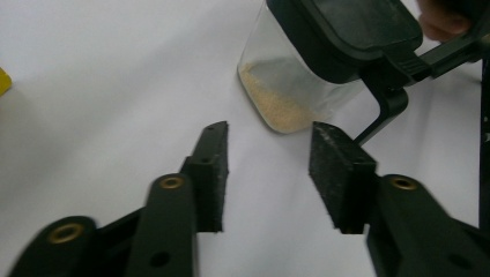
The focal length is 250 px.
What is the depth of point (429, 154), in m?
0.231
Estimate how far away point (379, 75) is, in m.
0.133
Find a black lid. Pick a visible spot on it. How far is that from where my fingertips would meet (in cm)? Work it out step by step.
Where the fingertips would meet: at (267, 143), depth ≈ 11.2 cm
Black lid: at (339, 31), depth ≈ 12.6 cm
Ahead = object depth - fingertip depth = 12.6 - 11.2 = 1.4 cm
Right of the fingertips ≈ 3.7 cm
Down from the fingertips ≈ -5.6 cm
Distance = √(ahead² + right² + down²) = √(1.4² + 3.7² + (-5.6)²) = 6.9 cm
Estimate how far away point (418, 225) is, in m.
0.055
